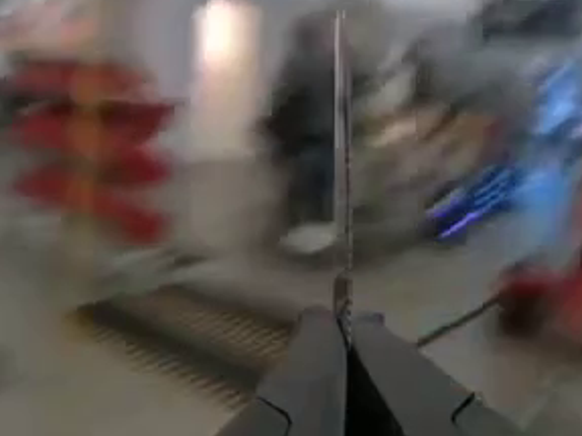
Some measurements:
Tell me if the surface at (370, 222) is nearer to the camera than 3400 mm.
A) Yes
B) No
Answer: B
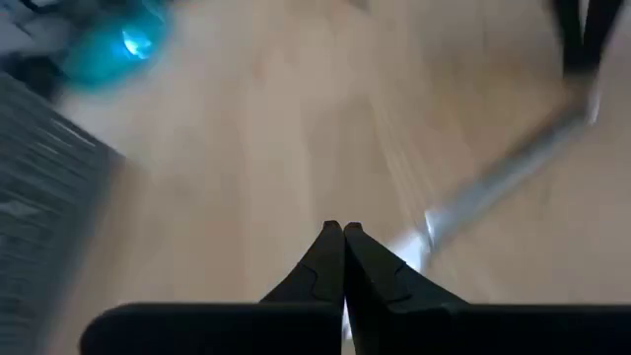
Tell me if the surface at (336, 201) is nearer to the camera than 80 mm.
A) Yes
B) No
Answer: B
